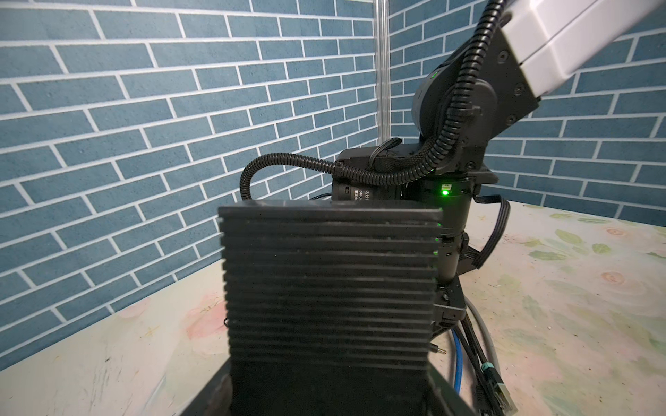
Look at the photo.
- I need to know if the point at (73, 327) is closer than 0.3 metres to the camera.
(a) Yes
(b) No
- (b) No
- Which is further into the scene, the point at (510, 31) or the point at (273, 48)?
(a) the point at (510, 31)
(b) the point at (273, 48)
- (b) the point at (273, 48)
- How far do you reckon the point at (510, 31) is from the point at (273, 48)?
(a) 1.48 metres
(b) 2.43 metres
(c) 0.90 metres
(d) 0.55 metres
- (d) 0.55 metres
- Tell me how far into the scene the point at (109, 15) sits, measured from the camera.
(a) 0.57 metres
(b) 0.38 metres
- (b) 0.38 metres
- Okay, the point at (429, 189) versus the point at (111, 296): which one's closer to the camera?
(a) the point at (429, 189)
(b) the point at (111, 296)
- (a) the point at (429, 189)
